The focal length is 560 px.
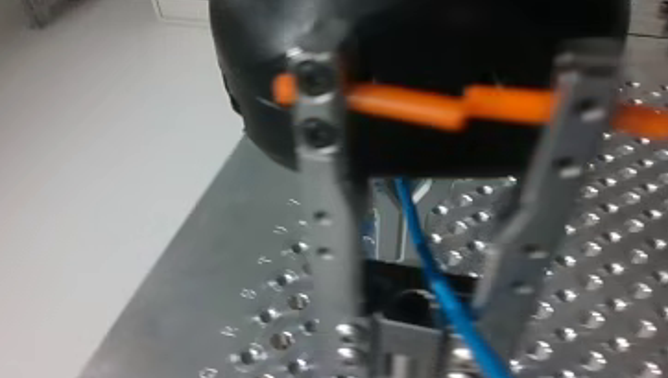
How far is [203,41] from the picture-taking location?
1.936m

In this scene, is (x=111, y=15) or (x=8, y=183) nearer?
(x=8, y=183)

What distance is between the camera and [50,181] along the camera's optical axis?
1460mm

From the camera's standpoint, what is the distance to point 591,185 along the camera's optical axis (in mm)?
285

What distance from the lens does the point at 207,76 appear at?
69.59 inches

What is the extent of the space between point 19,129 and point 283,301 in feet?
5.391

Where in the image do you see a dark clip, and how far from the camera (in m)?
(403, 334), 0.086 m

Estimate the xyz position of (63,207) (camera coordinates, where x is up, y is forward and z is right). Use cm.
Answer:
(-4.6, 138.6, -65.2)

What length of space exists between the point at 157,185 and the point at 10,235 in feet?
1.131

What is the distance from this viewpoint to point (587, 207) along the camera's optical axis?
273 mm

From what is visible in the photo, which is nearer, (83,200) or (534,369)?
(534,369)

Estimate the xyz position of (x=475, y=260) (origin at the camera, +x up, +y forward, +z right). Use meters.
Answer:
(-0.033, 0.252, 0.064)

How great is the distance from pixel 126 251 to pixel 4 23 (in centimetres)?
135.4

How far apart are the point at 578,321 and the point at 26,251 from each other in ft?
4.372

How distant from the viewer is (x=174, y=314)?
24.2 centimetres

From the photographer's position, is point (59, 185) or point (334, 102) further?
point (59, 185)

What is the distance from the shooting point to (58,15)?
2.146 m

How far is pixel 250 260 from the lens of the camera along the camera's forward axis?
0.858ft
